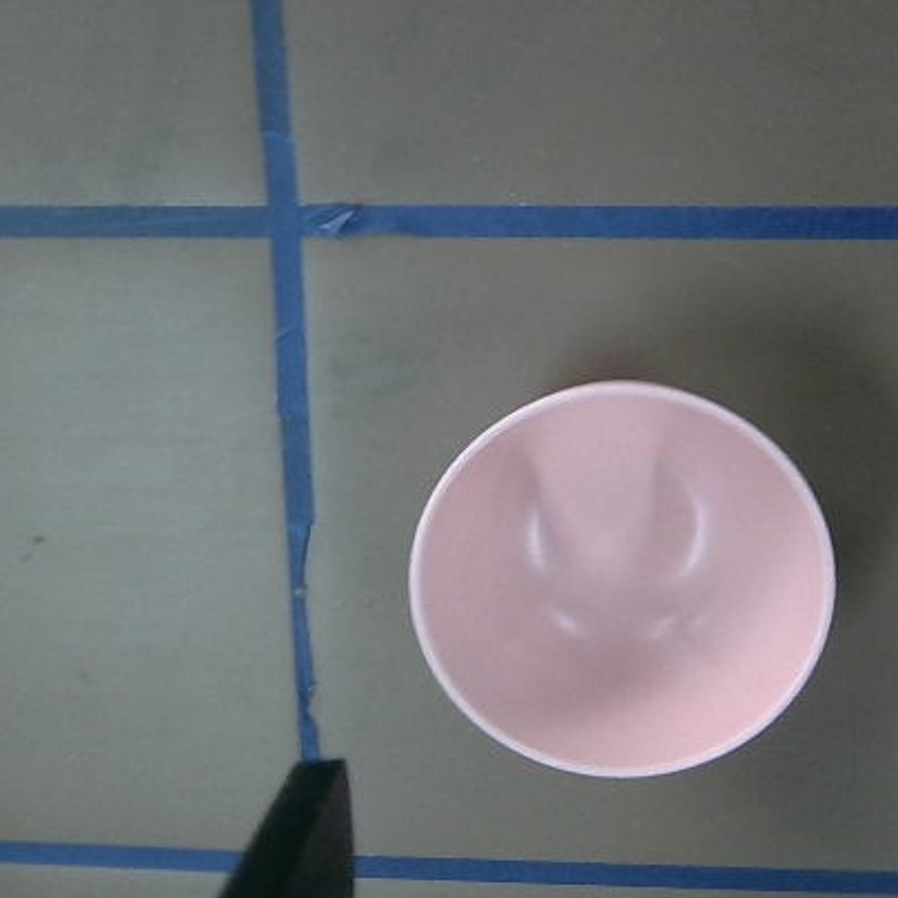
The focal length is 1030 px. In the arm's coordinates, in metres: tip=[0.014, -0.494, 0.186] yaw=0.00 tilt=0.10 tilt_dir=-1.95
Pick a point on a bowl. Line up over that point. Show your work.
Bowl: at (624, 557)
Going straight down, the gripper lands at: (642, 479)
Error right in the picture ≈ -0.006 m
Error up in the picture ≈ -0.027 m
Picture right, in the arm's axes = (cos(yaw), sin(yaw)) = (cos(0.00), sin(0.00)) = (1.000, 0.000)
Picture up, in the arm's axes = (-sin(yaw), cos(yaw)) = (0.000, 1.000)
Move = error right · picture right + error up · picture up = -0.006 · (1.000, 0.000) + (-0.027) · (0.000, 1.000) = (-0.006, -0.027) m
Target = tip + move = (0.014, -0.494) + (-0.006, -0.027) = (0.008, -0.521) m
Distance to move = √((-0.006)² + (-0.027)²) = 0.028 m
Lined up already (within 0.02 m)? 0.028 ≥ 0.02, so no
